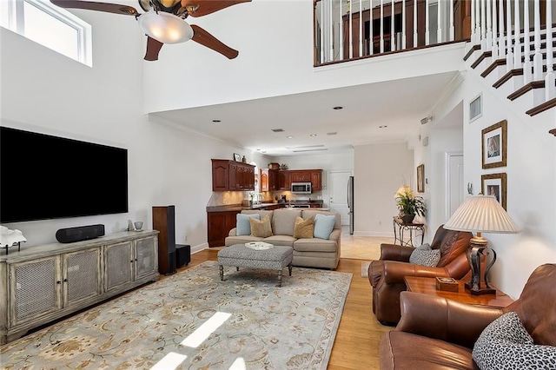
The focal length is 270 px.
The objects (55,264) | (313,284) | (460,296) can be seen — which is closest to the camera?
(460,296)

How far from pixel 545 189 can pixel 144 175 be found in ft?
15.9

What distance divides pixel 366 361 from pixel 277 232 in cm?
320

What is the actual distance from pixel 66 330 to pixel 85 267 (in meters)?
0.67

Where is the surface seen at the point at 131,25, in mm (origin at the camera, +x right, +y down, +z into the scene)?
(-2323, -2530, 4289)

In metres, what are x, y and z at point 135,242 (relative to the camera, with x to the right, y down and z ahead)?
(-1.94, 0.79, 3.68)

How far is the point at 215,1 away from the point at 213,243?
203 inches

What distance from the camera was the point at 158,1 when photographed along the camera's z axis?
1.97 metres

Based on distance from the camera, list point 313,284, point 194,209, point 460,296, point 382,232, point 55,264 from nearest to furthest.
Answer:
point 460,296
point 55,264
point 313,284
point 194,209
point 382,232

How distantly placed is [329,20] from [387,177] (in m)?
4.70

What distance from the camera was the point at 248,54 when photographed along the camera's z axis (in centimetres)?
388

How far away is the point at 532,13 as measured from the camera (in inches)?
161

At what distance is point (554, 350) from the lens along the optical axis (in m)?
1.07

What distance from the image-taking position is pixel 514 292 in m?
2.02

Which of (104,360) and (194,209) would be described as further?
(194,209)

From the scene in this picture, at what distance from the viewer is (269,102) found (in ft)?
13.2

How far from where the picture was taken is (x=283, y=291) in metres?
3.48

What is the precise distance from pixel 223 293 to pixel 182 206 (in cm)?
256

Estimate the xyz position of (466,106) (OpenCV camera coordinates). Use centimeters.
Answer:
(209, -87, 299)

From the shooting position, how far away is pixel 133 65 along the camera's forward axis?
4.32m

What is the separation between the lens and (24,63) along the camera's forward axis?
2947 millimetres

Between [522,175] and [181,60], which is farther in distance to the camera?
[181,60]

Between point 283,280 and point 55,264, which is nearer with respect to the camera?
point 55,264
